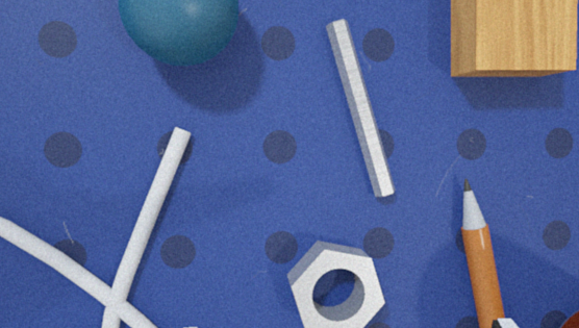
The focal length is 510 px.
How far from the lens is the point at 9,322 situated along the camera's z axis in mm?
196

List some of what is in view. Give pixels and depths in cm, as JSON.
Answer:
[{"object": "ball", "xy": [178, 3], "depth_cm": 15.8}, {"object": "pen", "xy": [485, 298], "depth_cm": 20.5}, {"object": "nut", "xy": [344, 312], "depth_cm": 19.9}, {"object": "block", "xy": [513, 14], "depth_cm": 18.7}]

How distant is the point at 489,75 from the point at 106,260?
170 millimetres

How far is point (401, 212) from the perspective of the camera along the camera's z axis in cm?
21.0

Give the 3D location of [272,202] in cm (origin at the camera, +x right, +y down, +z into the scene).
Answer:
(-0.7, 1.6, 20.4)

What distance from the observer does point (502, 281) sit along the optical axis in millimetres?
217

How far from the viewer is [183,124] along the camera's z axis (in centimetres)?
19.9

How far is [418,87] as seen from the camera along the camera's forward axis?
0.208m

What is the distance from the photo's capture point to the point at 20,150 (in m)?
0.193

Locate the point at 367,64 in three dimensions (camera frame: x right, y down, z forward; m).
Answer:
(0.032, -0.040, 0.205)

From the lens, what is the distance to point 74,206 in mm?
196

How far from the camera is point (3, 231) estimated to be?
0.617ft
